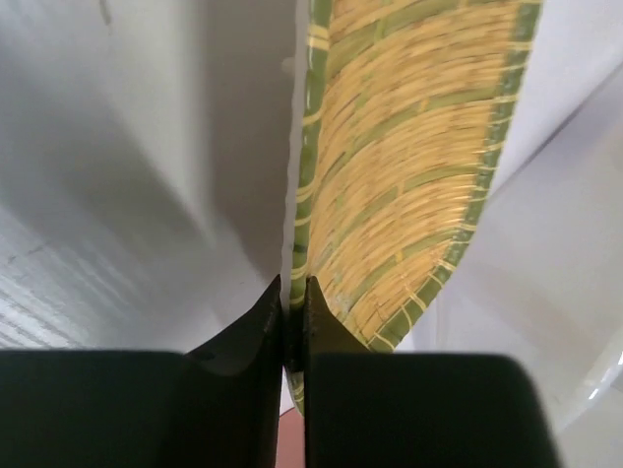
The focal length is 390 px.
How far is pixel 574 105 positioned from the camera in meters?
0.35

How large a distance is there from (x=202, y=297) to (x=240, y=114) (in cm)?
7.4

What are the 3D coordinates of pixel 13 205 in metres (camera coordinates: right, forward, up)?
(-0.076, 0.097, 0.007)

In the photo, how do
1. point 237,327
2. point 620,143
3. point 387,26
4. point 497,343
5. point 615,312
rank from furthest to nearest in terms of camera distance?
point 620,143
point 497,343
point 615,312
point 387,26
point 237,327

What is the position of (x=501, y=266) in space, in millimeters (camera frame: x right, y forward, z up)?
(132, 268, -23)

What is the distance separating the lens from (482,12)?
0.17 metres

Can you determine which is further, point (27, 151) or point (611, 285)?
point (611, 285)

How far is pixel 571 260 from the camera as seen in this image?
252 mm

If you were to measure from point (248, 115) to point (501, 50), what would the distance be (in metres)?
0.13

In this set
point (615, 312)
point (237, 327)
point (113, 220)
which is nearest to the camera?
point (237, 327)

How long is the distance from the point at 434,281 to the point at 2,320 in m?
0.22

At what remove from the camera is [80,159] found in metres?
0.10

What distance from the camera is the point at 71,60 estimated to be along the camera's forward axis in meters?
0.09

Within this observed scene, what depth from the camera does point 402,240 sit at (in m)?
0.23

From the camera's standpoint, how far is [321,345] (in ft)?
0.27

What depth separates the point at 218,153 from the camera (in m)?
0.13

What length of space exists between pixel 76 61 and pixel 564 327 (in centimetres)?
26.3

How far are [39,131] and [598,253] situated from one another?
0.30 metres

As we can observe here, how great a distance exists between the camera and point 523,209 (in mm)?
300

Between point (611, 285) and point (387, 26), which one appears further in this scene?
point (611, 285)

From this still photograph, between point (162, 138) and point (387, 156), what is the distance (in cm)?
10.8

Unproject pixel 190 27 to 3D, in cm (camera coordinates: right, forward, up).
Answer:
(-3.3, 10.5, 5.6)

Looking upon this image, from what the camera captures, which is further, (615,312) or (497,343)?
(497,343)
